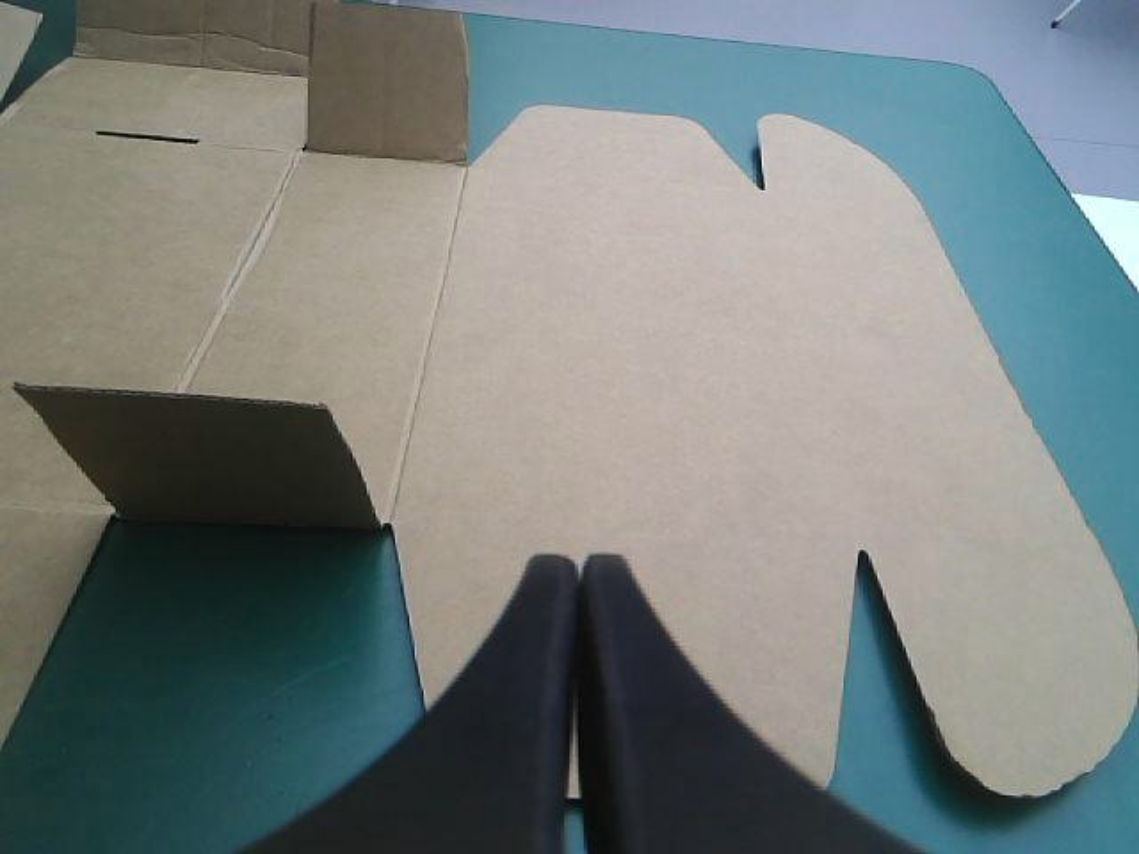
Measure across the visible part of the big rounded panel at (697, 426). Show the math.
Actual size ≈ 28.9 cm
Edges: (427, 366), (1078, 511)
Size in pixels = √((1078 - 427)² + (511 - 366)²) = 667 px
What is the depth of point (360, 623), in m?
0.303
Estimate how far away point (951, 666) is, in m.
0.316
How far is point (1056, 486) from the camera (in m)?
0.387
